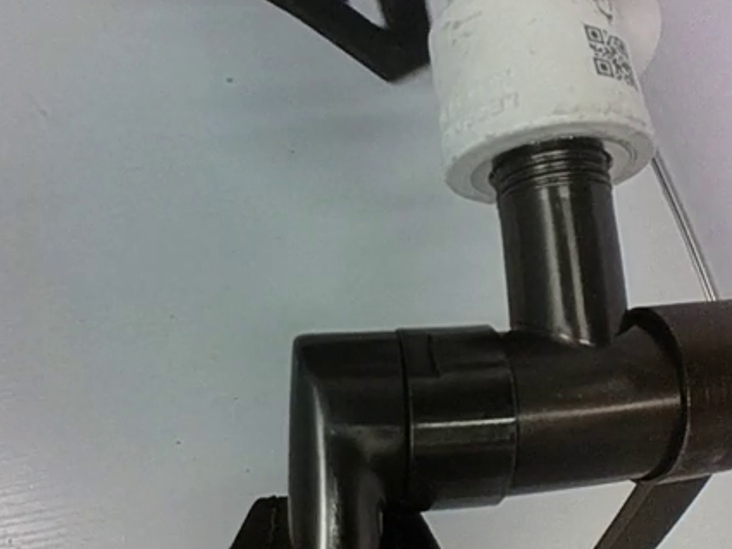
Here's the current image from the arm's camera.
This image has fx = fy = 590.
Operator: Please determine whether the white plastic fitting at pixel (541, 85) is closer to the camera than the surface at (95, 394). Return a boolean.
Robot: True
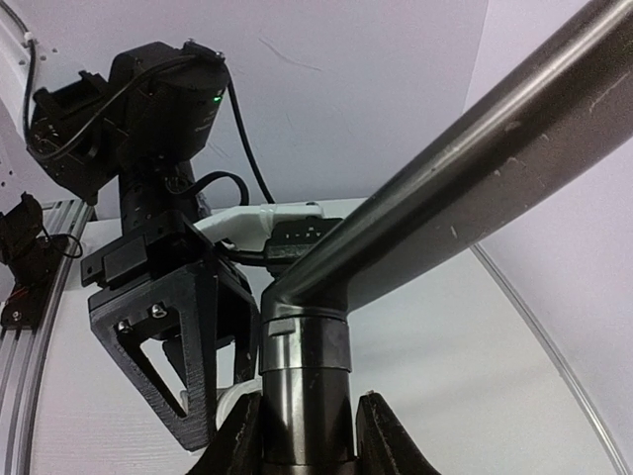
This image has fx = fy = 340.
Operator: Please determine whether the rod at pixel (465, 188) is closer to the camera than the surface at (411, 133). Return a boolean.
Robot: True
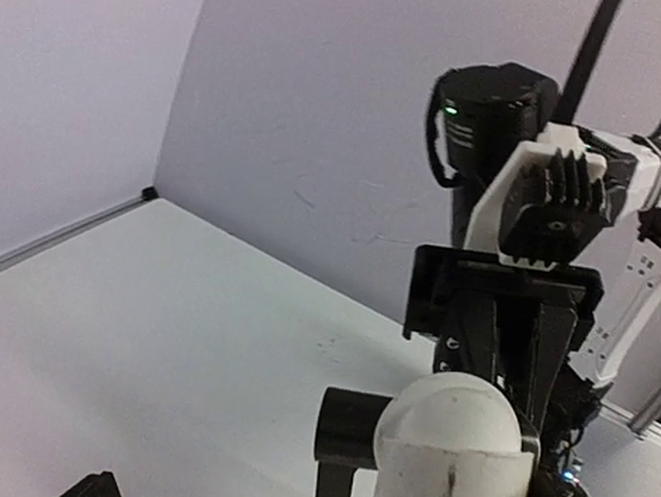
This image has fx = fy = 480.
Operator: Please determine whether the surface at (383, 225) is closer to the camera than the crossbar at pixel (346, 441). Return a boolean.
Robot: False
